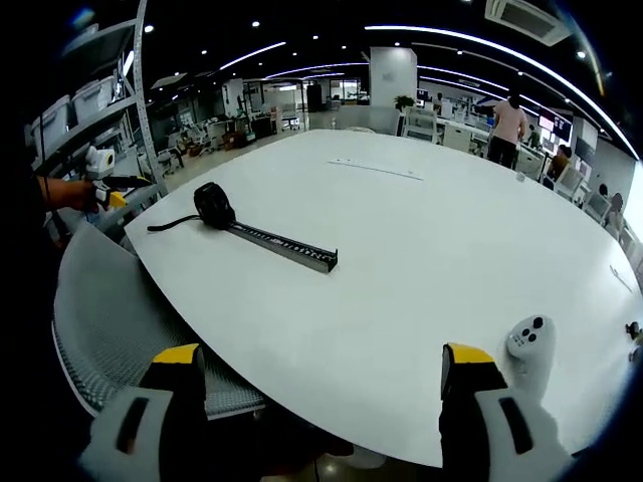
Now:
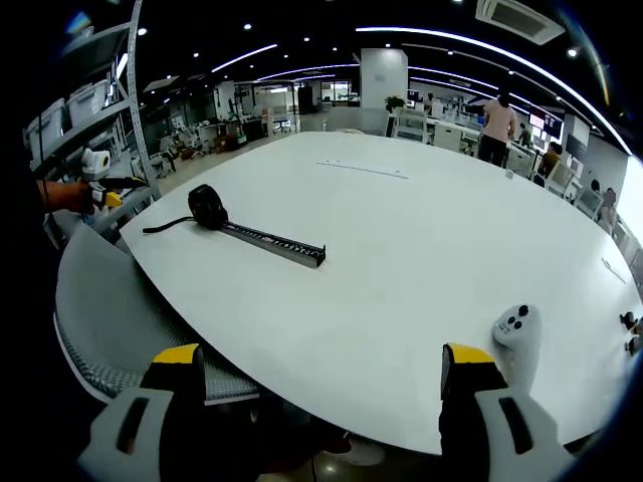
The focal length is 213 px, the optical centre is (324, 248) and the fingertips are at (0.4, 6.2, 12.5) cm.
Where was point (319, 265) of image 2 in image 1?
[330, 270]
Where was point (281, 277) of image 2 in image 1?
[289, 281]
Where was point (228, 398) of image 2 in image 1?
[233, 411]
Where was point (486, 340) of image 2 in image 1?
[498, 352]
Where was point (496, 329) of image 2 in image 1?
[510, 341]
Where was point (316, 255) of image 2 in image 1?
[328, 259]
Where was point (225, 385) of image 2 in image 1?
[227, 395]
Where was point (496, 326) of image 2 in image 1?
[510, 338]
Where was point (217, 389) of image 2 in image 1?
[221, 402]
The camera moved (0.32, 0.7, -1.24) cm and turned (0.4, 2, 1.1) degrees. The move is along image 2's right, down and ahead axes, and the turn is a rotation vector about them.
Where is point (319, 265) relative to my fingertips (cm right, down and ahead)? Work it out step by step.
Match in image 1: (330, 270)
Lens distortion: small
Without the rotation = (330, 270) rotated by (-0.4, -2, -1.1) degrees = (323, 271)
Disparity in y = 271 - 265 = 6 px, too small to triangulate
Depth ≈ 30.0 cm
Right of the camera = (x - centre x) × depth / focal length = (319 - 324) × 30.0 / 213 = -0.7 cm
Down from the camera = (y - centre y) × depth / focal length = (265 - 248) × 30.0 / 213 = 2.4 cm
From the fingertips = (right, down, depth) - fingertips = (-0.7, 2.4, 30.0) - (0.4, 6.2, 12.5) = (-1.1, -3.8, 17.5) cm
If I closed now, would that point be between the fingertips? no
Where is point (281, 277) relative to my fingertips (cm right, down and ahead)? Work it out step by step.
Match in image 1: (289, 281)
Lens distortion: small
Without the rotation = (289, 281) rotated by (-0.4, -2, -1.1) degrees = (282, 283)
Disparity in y = 283 - 277 = 6 px, too small to triangulate
Depth ≈ 28.9 cm
Right of the camera = (x - centre x) × depth / focal length = (281 - 324) × 28.9 / 213 = -5.8 cm
Down from the camera = (y - centre y) × depth / focal length = (277 - 248) × 28.9 / 213 = 3.9 cm
From the fingertips = (right, down, depth) - fingertips = (-5.8, 3.9, 28.9) - (0.4, 6.2, 12.5) = (-6.2, -2.3, 16.4) cm
If I closed now, would that point be between the fingertips? no
